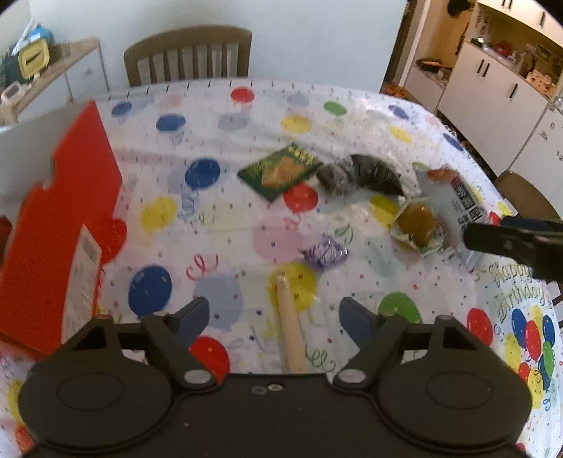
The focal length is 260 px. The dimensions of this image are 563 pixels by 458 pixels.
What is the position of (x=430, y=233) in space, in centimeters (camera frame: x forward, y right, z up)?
(23.3, 15.6, 0.6)

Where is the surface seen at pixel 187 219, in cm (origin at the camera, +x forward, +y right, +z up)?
(23.5, -8.3, 1.9)

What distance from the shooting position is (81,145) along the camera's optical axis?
0.159 meters

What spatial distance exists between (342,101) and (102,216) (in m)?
0.413

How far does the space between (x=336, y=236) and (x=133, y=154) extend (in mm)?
260

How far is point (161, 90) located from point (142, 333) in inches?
18.02

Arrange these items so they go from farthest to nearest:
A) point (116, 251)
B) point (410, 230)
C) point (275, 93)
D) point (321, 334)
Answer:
1. point (275, 93)
2. point (410, 230)
3. point (116, 251)
4. point (321, 334)

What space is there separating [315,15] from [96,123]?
1019 mm

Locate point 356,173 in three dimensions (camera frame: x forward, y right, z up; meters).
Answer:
(0.271, 0.087, 0.072)

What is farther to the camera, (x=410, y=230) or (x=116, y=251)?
(x=410, y=230)

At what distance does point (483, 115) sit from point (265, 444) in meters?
2.399

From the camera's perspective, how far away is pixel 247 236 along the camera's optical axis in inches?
9.10

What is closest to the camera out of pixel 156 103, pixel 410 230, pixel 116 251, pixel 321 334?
pixel 321 334

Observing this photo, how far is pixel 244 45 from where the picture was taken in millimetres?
740

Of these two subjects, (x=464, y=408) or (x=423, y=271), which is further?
(x=423, y=271)

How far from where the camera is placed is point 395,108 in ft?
1.418

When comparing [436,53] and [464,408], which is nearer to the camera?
[464,408]

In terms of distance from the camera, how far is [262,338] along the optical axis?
18.2 centimetres

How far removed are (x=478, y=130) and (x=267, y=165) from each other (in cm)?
224.1

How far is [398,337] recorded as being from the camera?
0.078m

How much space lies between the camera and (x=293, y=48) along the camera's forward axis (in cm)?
87.5

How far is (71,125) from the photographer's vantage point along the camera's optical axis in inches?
5.68

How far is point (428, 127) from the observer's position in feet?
1.350
